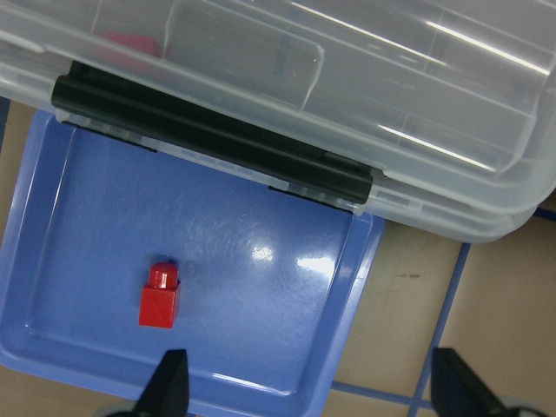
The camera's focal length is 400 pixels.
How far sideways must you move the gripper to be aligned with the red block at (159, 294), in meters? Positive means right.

-0.126

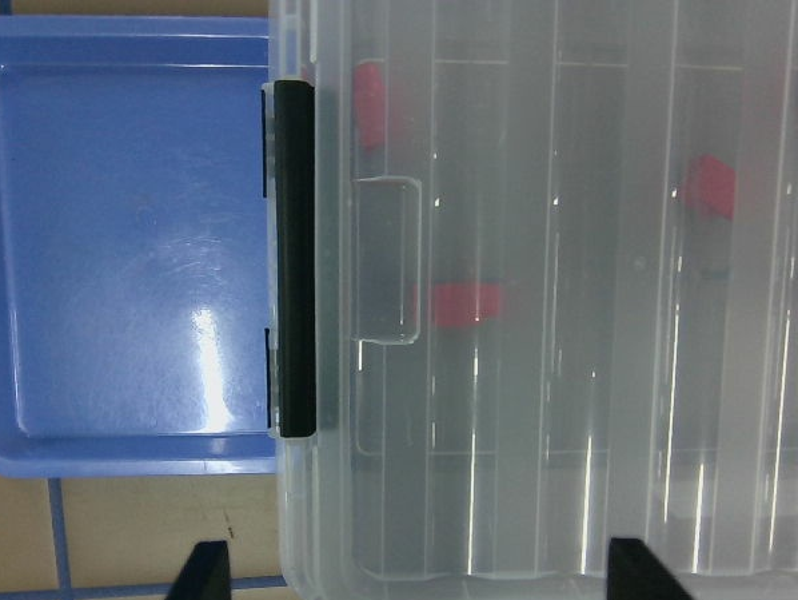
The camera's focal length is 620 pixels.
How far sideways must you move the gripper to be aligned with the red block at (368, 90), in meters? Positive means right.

-0.015

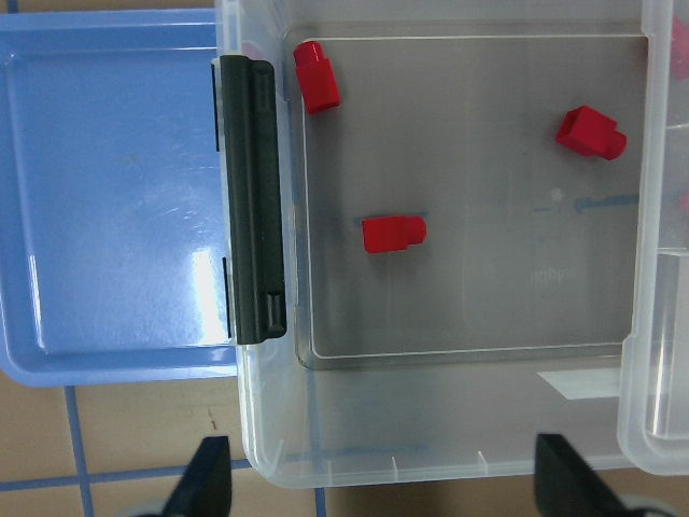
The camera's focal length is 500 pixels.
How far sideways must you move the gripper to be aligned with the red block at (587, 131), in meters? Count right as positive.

0.209

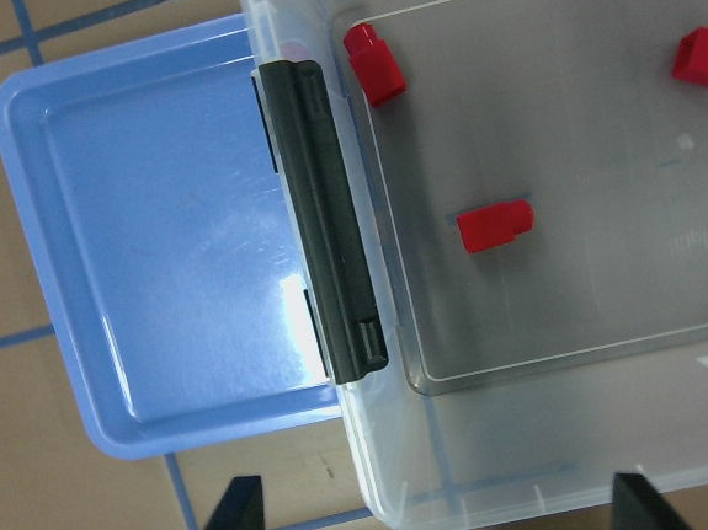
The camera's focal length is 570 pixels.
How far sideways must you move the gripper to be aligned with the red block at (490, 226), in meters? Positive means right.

0.060

